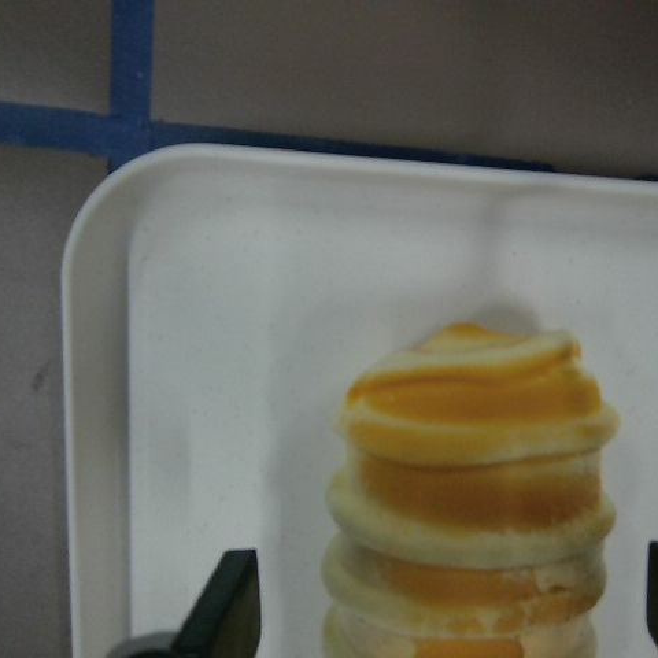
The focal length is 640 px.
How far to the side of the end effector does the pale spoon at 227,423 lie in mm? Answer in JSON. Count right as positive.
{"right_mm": null}
How far would the fingers have to move in a straight line to touch the bread at 468,468 in mm? Answer in JSON.
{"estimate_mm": 42}
